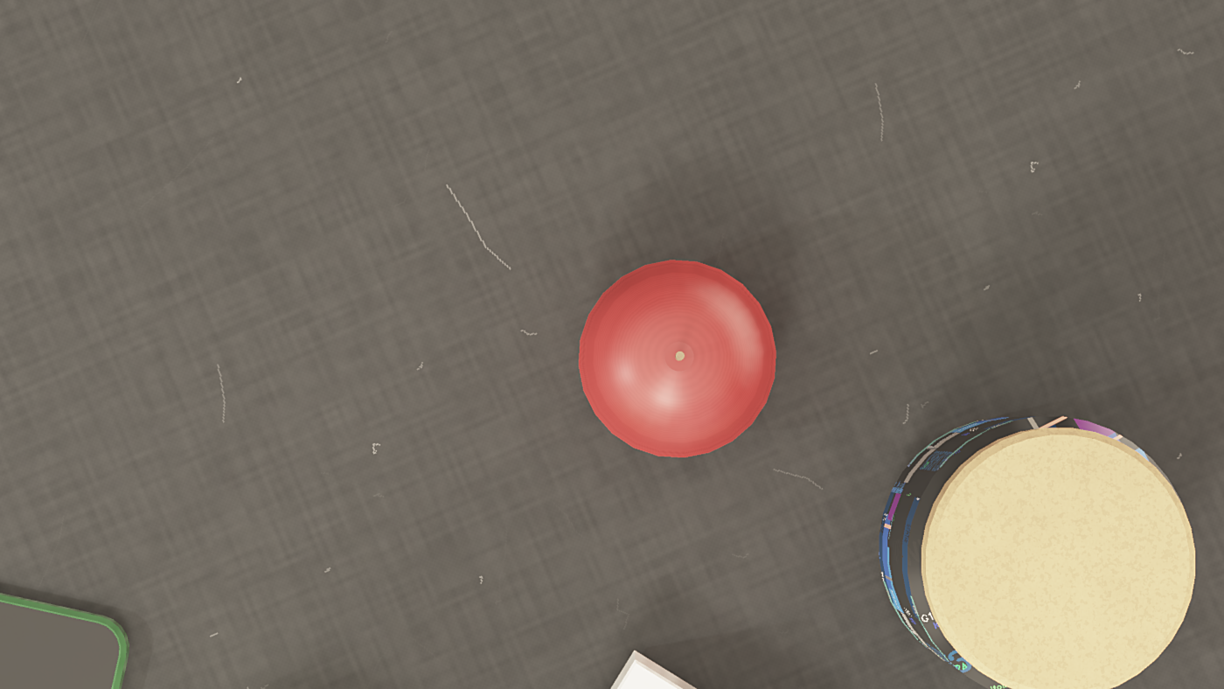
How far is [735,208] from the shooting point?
88.5cm

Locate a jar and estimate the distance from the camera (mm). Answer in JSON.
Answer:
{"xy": [1038, 553], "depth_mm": 772}

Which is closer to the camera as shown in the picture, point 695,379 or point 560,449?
point 695,379

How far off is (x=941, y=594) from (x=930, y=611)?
18 mm

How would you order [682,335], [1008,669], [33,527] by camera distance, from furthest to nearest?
1. [33,527]
2. [682,335]
3. [1008,669]

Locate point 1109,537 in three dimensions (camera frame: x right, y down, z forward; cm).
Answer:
(13.7, 5.3, 77.2)

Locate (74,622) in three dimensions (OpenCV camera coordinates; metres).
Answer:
(-0.167, 0.087, 0.872)

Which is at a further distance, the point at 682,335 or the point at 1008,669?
the point at 682,335

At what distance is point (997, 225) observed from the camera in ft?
2.901

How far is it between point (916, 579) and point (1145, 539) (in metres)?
0.065

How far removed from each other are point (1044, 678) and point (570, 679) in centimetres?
17.2

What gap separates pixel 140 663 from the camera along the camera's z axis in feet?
2.888

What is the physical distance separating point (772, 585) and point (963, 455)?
0.112m

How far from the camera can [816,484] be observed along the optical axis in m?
0.882

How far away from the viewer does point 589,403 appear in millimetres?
883

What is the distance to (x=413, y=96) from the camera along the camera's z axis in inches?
34.87

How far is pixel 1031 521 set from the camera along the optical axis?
2.533ft

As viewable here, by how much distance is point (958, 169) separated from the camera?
88.5cm
